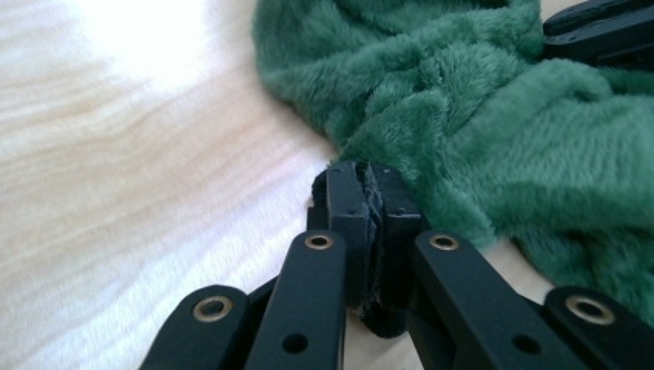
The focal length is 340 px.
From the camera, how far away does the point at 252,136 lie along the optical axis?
0.412 ft

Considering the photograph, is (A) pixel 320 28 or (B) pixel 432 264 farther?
(A) pixel 320 28

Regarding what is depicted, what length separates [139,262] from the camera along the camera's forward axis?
0.328ft

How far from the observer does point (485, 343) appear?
0.157 ft

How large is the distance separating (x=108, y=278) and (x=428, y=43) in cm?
12.7

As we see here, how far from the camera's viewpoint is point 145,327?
93mm

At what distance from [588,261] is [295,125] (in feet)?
0.377

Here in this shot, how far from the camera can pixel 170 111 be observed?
12.4 centimetres

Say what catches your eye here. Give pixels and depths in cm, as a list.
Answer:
- green fleece garment [494, 131]: 11.0 cm

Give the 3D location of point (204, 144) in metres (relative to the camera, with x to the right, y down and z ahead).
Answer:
(-0.044, -0.015, 0.121)

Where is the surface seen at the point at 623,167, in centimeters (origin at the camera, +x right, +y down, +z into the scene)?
(9.0, -0.5, 10.1)

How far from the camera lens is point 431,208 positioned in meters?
0.096

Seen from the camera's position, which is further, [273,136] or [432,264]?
[273,136]

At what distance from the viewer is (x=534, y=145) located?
11.1cm

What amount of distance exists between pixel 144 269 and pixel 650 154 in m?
0.156

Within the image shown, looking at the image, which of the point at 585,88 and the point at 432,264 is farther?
the point at 585,88

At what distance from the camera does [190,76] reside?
0.133 m
